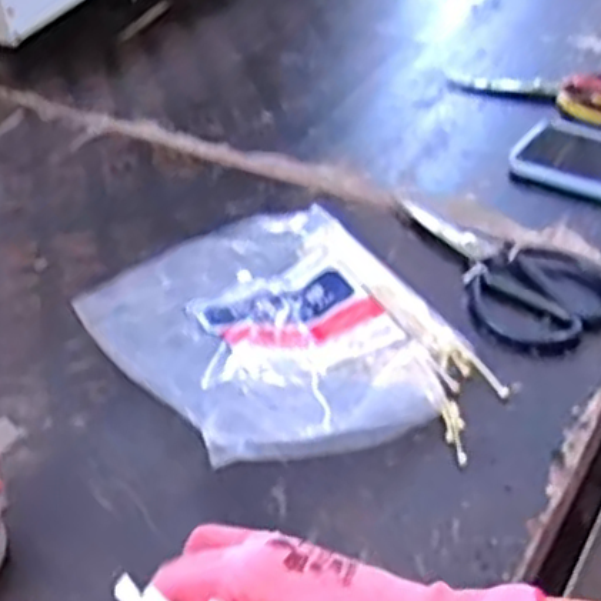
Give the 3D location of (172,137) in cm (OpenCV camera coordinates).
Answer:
(-11.6, -14.5, 84.8)

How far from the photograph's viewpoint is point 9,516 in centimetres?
53.3

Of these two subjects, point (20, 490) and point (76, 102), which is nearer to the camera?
point (20, 490)

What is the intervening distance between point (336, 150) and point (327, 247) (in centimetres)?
16.1

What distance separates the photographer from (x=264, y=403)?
1.738 ft

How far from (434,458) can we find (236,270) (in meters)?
0.215

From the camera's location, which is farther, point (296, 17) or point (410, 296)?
point (296, 17)

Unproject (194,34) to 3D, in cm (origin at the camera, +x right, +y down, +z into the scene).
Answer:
(-11.7, -29.2, 104.9)

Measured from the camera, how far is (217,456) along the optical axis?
0.494 m

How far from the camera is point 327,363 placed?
1.929ft

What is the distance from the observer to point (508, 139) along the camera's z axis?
2.685ft

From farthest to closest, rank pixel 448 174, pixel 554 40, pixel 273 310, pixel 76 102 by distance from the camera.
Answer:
pixel 554 40 → pixel 76 102 → pixel 448 174 → pixel 273 310

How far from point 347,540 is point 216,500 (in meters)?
0.080

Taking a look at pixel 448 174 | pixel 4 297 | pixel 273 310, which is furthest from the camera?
pixel 448 174

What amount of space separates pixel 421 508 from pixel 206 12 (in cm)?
75.2

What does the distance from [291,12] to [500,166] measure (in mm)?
406

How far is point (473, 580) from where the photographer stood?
49.3 cm

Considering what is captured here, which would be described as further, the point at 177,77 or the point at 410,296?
the point at 177,77

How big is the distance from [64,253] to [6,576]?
0.297 meters

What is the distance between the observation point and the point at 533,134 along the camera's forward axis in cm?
82.3

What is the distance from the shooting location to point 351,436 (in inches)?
20.88

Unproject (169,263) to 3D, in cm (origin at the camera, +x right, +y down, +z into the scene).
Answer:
(-9.9, -2.8, 70.8)

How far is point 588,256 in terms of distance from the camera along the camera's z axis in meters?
0.686
